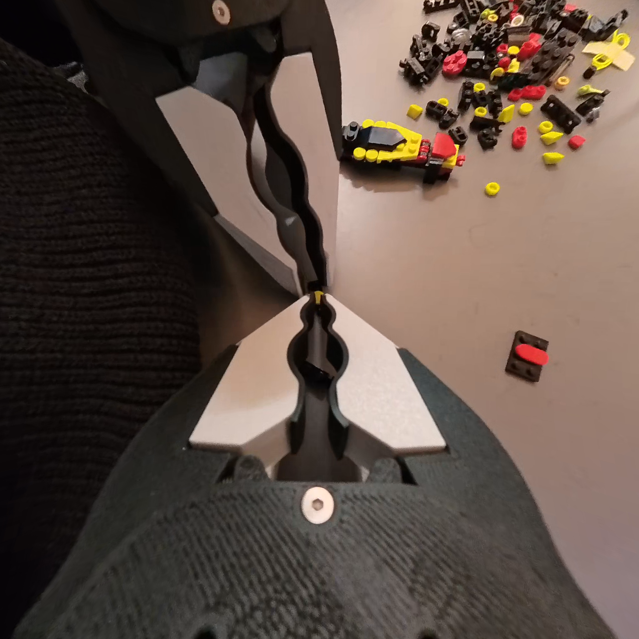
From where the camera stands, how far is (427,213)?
17.7 centimetres

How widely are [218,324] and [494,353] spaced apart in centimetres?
16.1

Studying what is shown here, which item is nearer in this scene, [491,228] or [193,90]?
[193,90]

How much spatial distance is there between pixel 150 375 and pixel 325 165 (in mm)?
120

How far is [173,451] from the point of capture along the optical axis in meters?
0.062

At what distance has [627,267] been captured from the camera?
0.161 metres

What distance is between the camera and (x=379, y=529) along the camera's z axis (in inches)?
1.84

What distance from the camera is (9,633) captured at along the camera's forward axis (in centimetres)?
8.8

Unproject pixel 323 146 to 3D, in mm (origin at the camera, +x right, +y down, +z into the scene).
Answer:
(2, -80, 124)

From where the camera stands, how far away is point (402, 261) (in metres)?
0.169

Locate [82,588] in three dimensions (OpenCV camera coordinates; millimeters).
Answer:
(-38, 43, 43)

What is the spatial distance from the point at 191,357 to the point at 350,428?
9.0cm

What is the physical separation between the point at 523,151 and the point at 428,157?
2.86 inches

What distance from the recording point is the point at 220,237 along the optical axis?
0.583 ft

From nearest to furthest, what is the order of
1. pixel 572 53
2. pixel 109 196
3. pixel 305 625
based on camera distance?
pixel 305 625 → pixel 109 196 → pixel 572 53

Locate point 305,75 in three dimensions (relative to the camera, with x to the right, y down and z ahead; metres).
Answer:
(-0.006, -0.101, 0.111)

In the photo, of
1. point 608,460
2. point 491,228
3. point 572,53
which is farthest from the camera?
point 572,53

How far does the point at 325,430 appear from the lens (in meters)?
0.144

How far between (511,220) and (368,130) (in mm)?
109

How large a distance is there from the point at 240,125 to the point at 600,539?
0.243 meters

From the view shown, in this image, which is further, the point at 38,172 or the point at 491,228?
the point at 491,228

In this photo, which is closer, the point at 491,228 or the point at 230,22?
the point at 230,22

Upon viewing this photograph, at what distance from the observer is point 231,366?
8.6 cm
